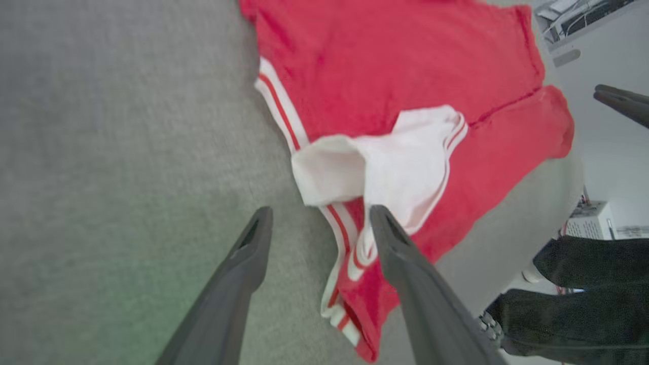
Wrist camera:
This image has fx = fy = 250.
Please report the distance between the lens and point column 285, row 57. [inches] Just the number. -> 6.4
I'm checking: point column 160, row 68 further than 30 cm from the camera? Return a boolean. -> false
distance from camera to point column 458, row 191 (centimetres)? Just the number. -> 22.6
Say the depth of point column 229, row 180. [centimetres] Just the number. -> 13.6
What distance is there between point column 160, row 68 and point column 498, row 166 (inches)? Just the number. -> 12.3
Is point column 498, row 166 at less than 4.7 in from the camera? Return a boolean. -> false
